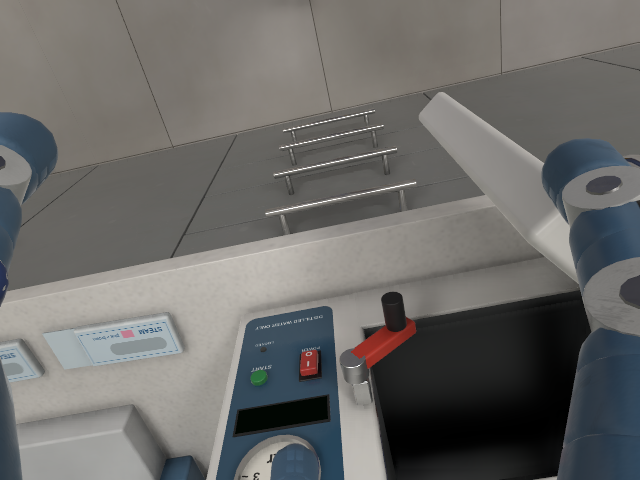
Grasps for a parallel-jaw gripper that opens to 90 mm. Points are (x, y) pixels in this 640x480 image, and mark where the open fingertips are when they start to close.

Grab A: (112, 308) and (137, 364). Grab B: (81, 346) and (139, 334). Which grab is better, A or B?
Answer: A

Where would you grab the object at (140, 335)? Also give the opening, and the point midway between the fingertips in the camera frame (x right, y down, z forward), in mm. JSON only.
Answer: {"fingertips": [[100, 314], [127, 364]], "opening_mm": 82, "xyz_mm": [-255, 124, 546]}

